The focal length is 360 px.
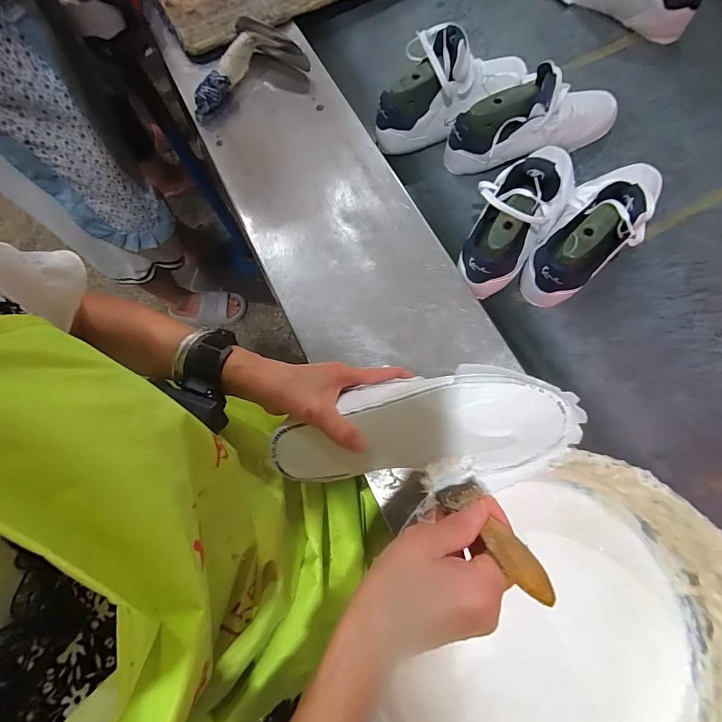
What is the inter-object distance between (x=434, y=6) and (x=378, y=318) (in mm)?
638

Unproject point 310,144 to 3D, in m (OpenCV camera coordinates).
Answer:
(-0.082, -0.351, 0.580)

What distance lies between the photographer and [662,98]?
0.59m

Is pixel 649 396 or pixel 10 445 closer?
pixel 10 445

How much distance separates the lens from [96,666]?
0.561 ft

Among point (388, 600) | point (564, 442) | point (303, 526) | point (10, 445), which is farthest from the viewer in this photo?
point (303, 526)

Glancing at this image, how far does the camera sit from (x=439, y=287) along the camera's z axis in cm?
49.8

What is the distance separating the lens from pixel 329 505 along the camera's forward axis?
44.7 cm

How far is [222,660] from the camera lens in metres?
0.33

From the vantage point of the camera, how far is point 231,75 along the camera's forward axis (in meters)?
0.60

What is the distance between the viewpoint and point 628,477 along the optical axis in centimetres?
34.4

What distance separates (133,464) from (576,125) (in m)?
0.69

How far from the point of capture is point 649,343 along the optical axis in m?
0.49

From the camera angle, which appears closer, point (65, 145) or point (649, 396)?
point (649, 396)

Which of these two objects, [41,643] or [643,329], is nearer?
[41,643]

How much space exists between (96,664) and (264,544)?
16.8 cm

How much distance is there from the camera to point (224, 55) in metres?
0.58

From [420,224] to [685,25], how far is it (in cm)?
57.9

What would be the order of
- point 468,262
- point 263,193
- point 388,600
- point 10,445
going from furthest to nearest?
point 263,193 → point 468,262 → point 388,600 → point 10,445

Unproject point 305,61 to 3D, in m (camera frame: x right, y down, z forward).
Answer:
(-0.093, -0.501, 0.596)

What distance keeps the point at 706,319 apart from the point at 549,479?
1.136 ft

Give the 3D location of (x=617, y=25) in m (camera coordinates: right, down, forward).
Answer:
(0.453, -0.594, 0.629)

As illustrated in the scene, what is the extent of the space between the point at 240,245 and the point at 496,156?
98.0 cm
